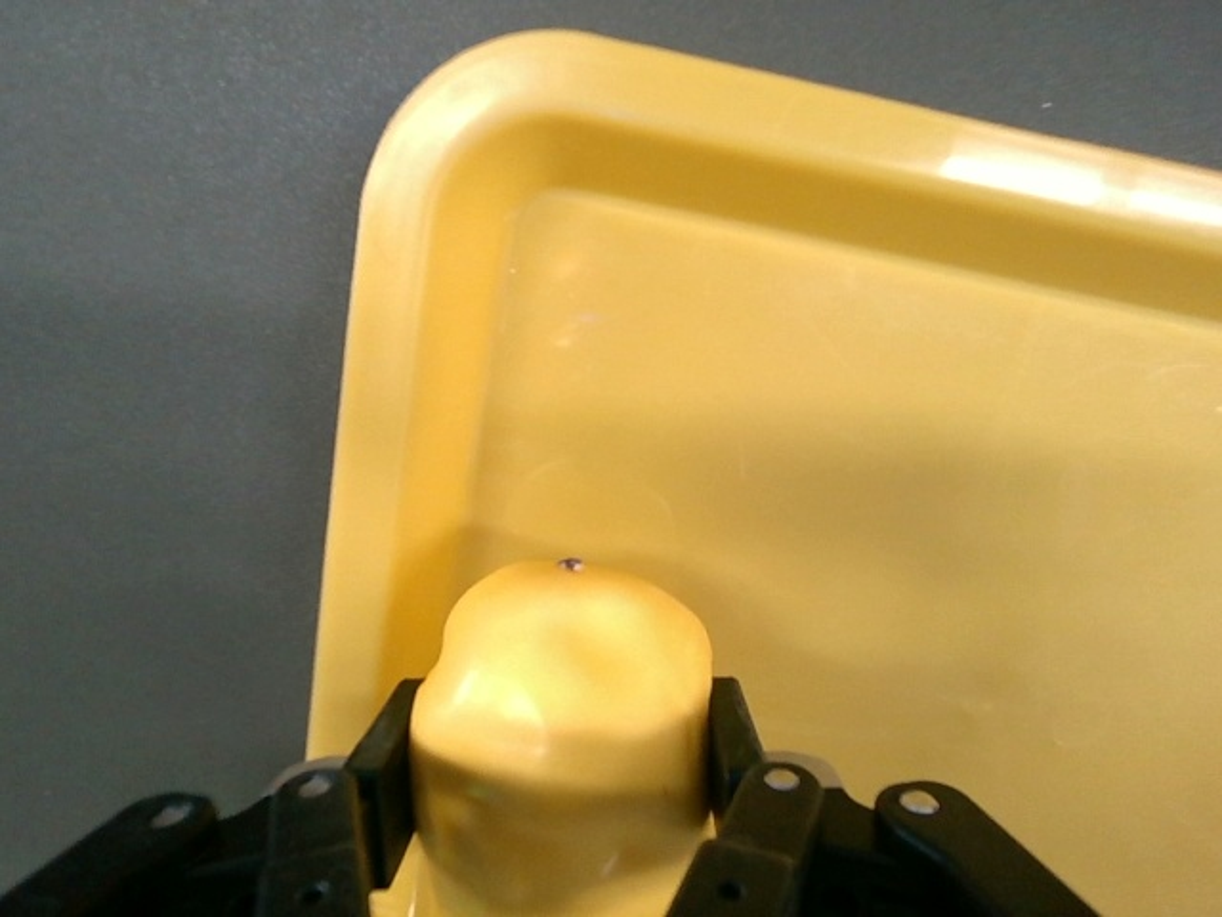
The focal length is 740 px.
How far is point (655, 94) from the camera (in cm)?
14.0
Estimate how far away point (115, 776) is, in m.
0.199
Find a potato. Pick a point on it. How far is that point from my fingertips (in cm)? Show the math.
Where the fingertips would meet: pixel (570, 746), depth ~ 16.4 cm
Potato: pixel (558, 713), depth ~ 12.5 cm
Ahead = object depth - fingertip depth = 12.5 - 16.4 = -3.9 cm
Right of the fingertips ~ 0.0 cm
Down from the fingertips ~ -2.1 cm
Total distance = sqrt(ahead**2 + right**2 + down**2) = sqrt((-3.9)**2 + 0.0**2 + (-2.1)**2) = 4.4 cm
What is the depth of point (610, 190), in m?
0.163
